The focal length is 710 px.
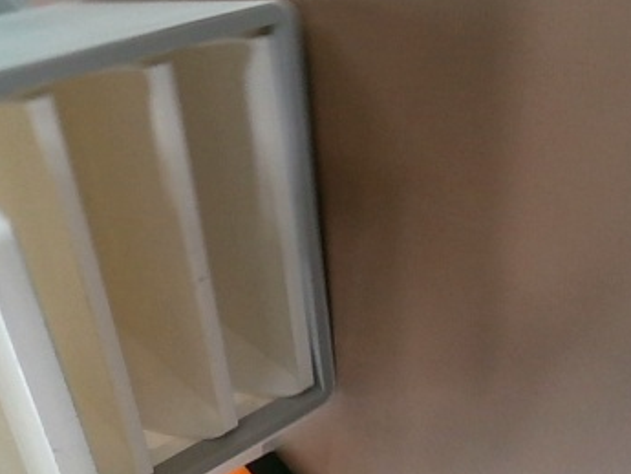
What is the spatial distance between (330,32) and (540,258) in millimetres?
170

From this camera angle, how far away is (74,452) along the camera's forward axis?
24.5cm

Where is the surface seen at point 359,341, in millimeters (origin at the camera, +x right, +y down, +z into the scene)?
(29, 70, 472)

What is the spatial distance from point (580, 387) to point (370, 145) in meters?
0.167

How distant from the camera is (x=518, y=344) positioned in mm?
361

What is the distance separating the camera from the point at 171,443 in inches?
18.55

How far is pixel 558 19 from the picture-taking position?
292 mm

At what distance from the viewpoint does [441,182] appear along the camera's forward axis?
0.370m

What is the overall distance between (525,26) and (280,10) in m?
0.150

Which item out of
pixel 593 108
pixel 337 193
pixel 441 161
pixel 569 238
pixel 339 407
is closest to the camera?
pixel 593 108

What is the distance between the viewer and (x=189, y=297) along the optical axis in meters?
0.433

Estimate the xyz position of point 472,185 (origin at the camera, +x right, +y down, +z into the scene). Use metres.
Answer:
(0.076, -0.025, 0.354)

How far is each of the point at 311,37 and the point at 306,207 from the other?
0.341 feet

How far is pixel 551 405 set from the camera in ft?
1.169

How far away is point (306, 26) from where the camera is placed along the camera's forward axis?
416 mm

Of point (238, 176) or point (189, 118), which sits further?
point (238, 176)

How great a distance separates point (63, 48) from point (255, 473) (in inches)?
17.04

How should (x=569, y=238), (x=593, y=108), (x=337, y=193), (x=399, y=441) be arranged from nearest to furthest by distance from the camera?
1. (x=593, y=108)
2. (x=569, y=238)
3. (x=337, y=193)
4. (x=399, y=441)

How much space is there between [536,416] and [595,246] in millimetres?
104

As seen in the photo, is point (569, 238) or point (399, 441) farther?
point (399, 441)

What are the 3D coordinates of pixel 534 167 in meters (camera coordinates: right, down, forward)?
(0.096, -0.030, 0.322)

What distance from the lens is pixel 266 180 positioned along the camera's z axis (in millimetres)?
453

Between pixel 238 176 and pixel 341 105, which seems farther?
pixel 238 176
